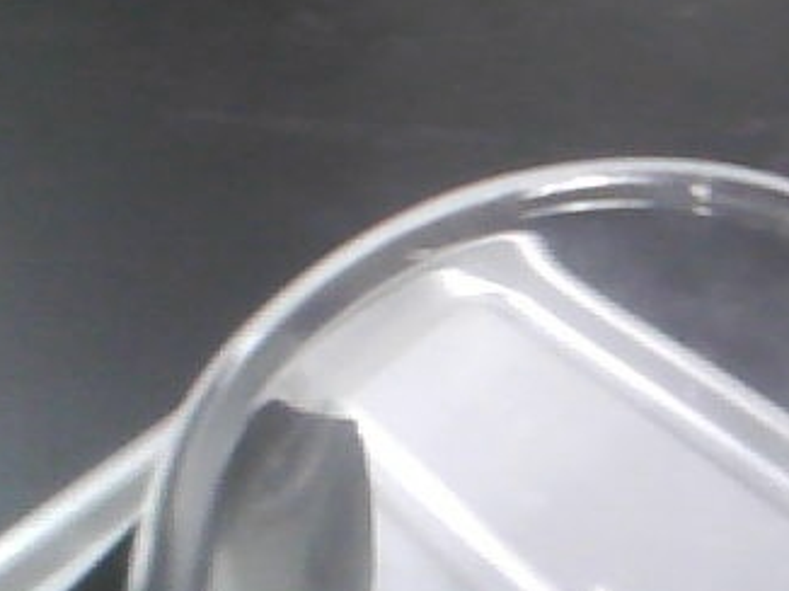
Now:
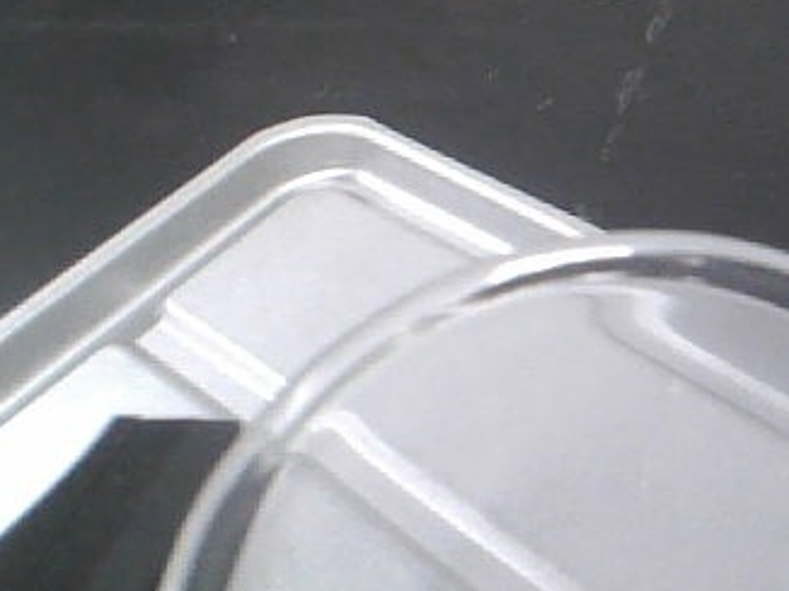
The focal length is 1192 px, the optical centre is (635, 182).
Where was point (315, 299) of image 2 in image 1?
[469, 413]
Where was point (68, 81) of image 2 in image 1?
[241, 174]
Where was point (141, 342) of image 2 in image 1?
hidden
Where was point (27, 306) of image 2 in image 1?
hidden
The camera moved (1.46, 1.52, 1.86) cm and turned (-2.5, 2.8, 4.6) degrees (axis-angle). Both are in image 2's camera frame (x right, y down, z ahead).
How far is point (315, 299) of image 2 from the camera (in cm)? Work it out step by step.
Same point in image 1: (469, 413)
Lens distortion: small
Corrected for the turn = (469, 413) rotated by (2.5, -2.8, -4.6) degrees = (428, 376)
Shift in x = 428 - 315 = 113 px
Pixels from centre = 428 - 635 = -207 px
Depth = (focal length * move right - pixels from centre * move ahead) / shift = (1192 * 1.46 - (-207) * 1.86) / 113 = (1740.32 - (-385.02)) / 113 = 2125.34 / 113 = 18.8 cm
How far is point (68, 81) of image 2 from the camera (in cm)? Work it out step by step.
Same point in image 1: (241, 174)
Lens distortion: small
Corrected for the turn = (241, 174) rotated by (2.5, -2.8, -4.6) degrees = (174, 156)
Shift in x = 174 - 68 = 106 px
Pixels from centre = 174 - 635 = -461 px
Depth = (focal length * move right - pixels from centre * move ahead) / shift = (1192 * 1.46 - (-461) * 1.86) / 106 = (1740.32 - (-857.46)) / 106 = 2597.78 / 106 = 24.5 cm
